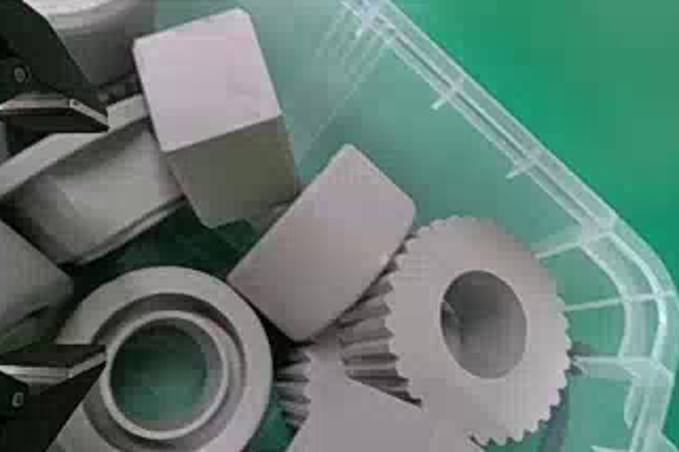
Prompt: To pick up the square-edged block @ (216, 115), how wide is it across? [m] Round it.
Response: 0.05 m.

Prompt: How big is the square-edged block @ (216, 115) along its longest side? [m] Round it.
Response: 0.09 m.

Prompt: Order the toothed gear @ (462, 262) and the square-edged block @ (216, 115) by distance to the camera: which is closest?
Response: The square-edged block.

